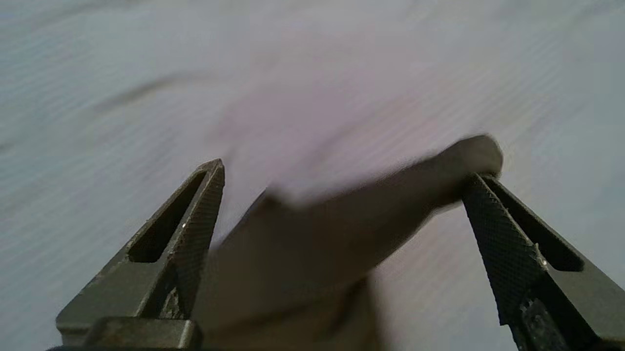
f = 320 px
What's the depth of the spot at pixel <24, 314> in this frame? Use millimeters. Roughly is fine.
182 mm
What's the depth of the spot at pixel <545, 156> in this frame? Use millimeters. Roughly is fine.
259 mm
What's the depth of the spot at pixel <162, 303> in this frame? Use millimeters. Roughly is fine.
69 mm
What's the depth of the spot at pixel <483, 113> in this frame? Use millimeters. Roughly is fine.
268 mm
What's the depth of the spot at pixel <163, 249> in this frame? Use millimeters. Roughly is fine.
82 mm
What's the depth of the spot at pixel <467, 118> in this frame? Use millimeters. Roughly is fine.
265 mm
